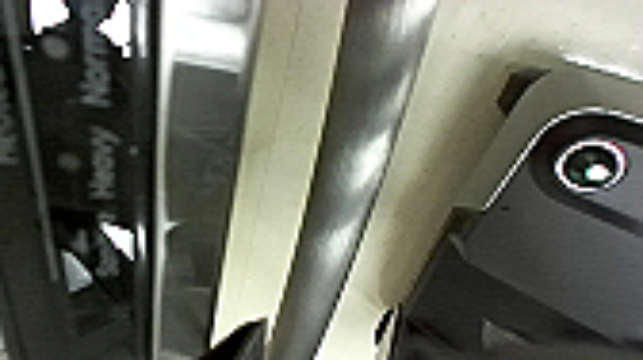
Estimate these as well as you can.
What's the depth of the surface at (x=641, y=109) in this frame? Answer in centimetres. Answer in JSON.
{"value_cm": 34.2}
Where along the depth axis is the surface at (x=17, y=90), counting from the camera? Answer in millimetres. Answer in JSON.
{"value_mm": 157}
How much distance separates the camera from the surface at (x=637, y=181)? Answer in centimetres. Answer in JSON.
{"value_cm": 34.1}
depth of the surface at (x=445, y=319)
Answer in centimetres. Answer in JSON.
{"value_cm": 55.8}
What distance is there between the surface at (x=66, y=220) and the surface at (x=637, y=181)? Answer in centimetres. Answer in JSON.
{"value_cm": 47.6}
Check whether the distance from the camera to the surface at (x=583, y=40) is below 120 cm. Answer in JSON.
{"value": true}
